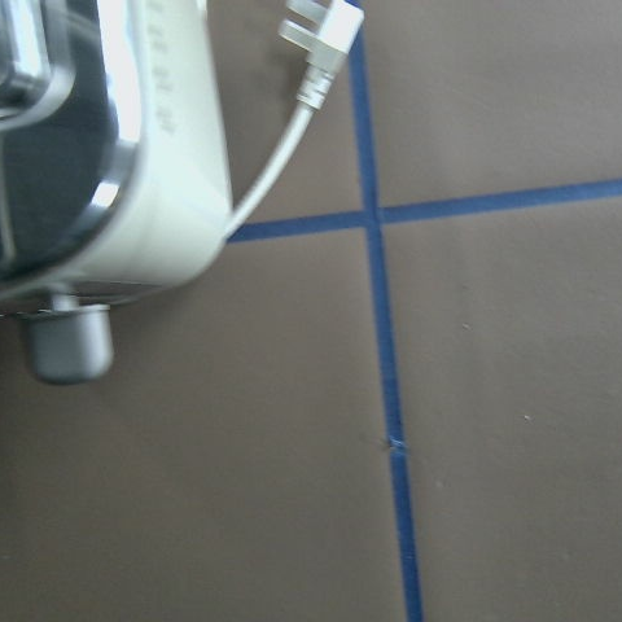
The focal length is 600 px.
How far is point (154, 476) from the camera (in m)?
0.351
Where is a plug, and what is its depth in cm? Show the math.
Pixel: (337, 22)
Endpoints: (280, 32), (342, 61)
Size in pixels = √((342 − 280)² + (61 − 32)²) = 68 px
Physical size ≈ 3.5 cm
Distance from the camera = focal length × physical size / size in pixels = 600 × 3.5 / 68 = 30.9 cm
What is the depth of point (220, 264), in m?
0.344
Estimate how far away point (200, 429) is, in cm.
34.9
